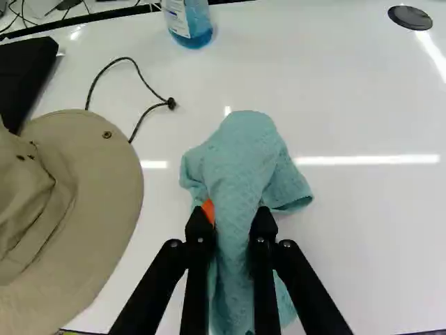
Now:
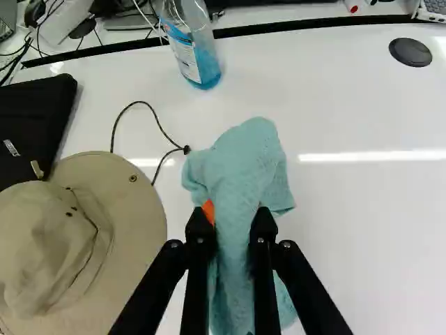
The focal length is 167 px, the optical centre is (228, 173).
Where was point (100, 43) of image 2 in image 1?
[87, 12]
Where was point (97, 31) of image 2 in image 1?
[86, 2]
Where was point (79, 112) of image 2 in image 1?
[57, 75]
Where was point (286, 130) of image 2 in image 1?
[285, 84]
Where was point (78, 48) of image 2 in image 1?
[64, 17]
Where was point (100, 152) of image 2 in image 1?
[73, 110]
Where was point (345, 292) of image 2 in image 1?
[363, 255]
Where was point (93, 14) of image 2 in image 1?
out of view
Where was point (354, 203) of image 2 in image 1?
[365, 156]
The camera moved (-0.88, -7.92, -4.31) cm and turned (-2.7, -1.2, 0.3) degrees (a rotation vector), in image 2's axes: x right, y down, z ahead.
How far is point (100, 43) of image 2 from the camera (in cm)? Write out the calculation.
In image 1: (87, 12)
Lens distortion: too large to triangulate
Depth by eye ≈ 43.7 cm
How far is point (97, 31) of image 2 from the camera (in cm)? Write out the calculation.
In image 1: (86, 2)
Lens distortion: too large to triangulate
Depth by eye ≈ 45.1 cm
